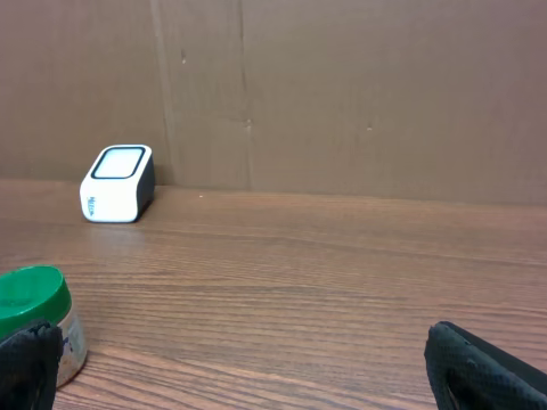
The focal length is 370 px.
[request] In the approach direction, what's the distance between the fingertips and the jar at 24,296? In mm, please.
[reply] 151
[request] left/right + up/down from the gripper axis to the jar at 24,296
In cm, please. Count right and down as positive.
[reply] (-17.3, 10.9)
